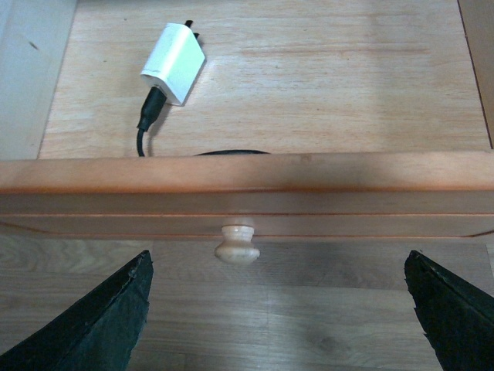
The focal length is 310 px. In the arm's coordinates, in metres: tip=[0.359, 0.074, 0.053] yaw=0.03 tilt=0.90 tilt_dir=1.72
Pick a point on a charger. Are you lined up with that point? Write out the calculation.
Charger: at (174, 62)
Going straight down, the gripper lands at: (288, 296)
Offset right in the image ≈ -0.069 m
Offset up in the image ≈ 0.142 m
Image right, in the arm's axes = (cos(yaw), sin(yaw)) = (cos(0.03), sin(0.03)) = (1.000, 0.030)
Image up, in the arm's axes = (-sin(yaw), cos(yaw)) = (-0.030, 1.000)
Move = offset right × image right + offset up × image up = -0.069 × (1.000, 0.030) + 0.142 × (-0.030, 1.000) = (-0.073, 0.140) m
New position = tip + move = (0.359, 0.074) + (-0.073, 0.140) = (0.286, 0.214) m
Length of the move = √((-0.073)² + 0.140²) = 0.158 m
Lined up (within 0.02 m)? 0.158 ≥ 0.02, so no
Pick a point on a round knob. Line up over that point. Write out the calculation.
Round knob: at (237, 243)
Going straight down, the gripper lands at: (288, 296)
Offset right in the image ≈ -0.021 m
Offset up in the image ≈ 0.016 m
Image right, in the arm's axes = (cos(yaw), sin(yaw)) = (cos(0.03), sin(0.03)) = (1.000, 0.030)
Image up, in the arm's axes = (-sin(yaw), cos(yaw)) = (-0.030, 1.000)
Move = offset right × image right + offset up × image up = -0.021 × (1.000, 0.030) + 0.016 × (-0.030, 1.000) = (-0.021, 0.015) m
New position = tip + move = (0.359, 0.074) + (-0.021, 0.015) = (0.338, 0.089) m
Length of the move = √((-0.021)² + 0.015²) = 0.026 m
Lined up before the move (within 0.02 m)? 0.026 ≥ 0.02, so no
